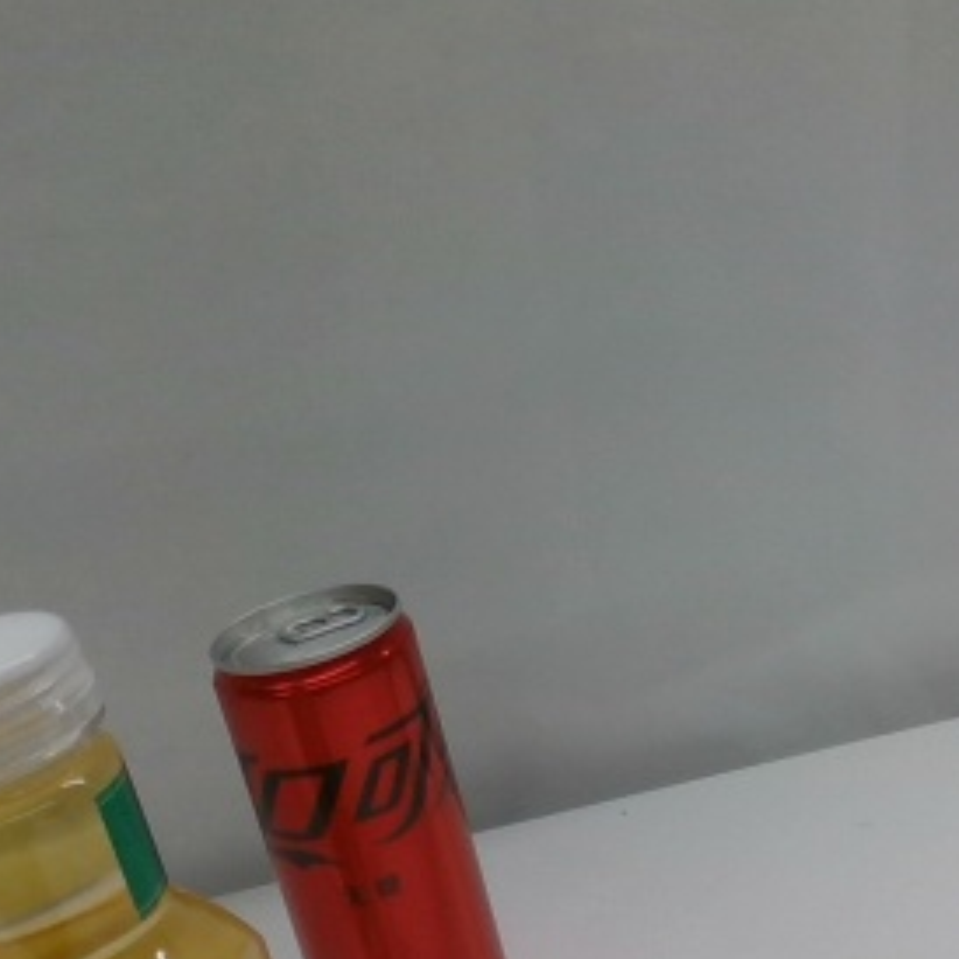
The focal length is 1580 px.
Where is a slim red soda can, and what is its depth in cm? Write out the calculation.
Pixel: (372, 845)
Edges: (278, 878), (468, 818)
Span in the image = √((468 - 278)² + (878 - 818)²) = 199 px
True span ≈ 5.6 cm
Distance = focal length × true span / span in the image = 1580 × 5.6 / 199 = 44.5 cm
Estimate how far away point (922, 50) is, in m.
0.584
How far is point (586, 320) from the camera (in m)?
0.591
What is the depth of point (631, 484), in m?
0.615
